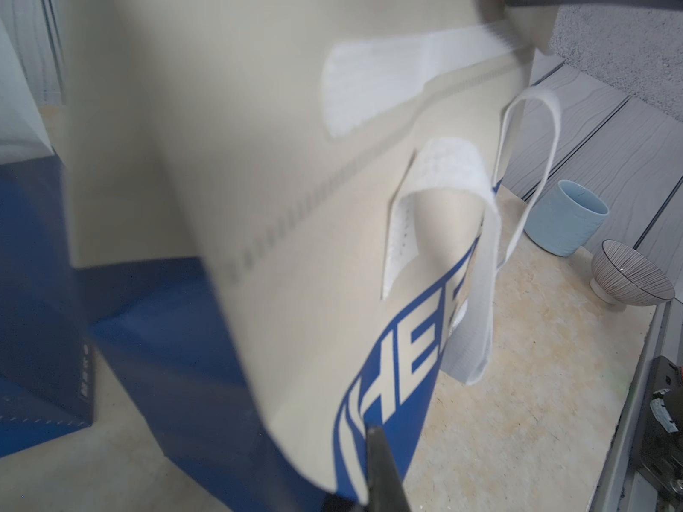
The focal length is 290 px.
Camera distance of the hook-and-loop strip at pixel column 401, row 74 (meters)? Just the number.
Answer: 0.058
Say which is nearer to the lens: pixel column 629, row 210 or pixel column 655, row 471.
Answer: pixel column 655, row 471
How far from the hook-and-loop strip at pixel column 401, row 74 is pixel column 629, row 487 (meters)? Just the number.
Answer: 0.407
Who's closer to the camera, pixel column 453, row 419 or pixel column 390, row 437?
Answer: pixel column 390, row 437
Which is nearest the camera out of pixel column 494, row 87 and pixel column 629, row 487?
Answer: pixel column 494, row 87
Length of the straight line joining pixel column 655, row 471 and pixel column 629, row 210 (meters)? Just the number.
Answer: 0.436
Tell me how far into the scene pixel column 516, row 95 sits, measured from the camera. Answer in meters. Just the number.
Answer: 0.111
